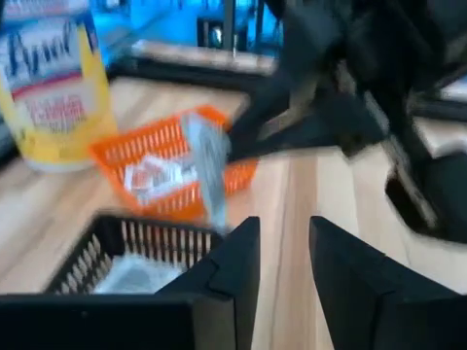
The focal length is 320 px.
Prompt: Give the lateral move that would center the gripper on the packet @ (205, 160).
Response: left by 3.6 centimeters

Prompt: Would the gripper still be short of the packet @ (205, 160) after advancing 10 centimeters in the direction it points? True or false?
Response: false

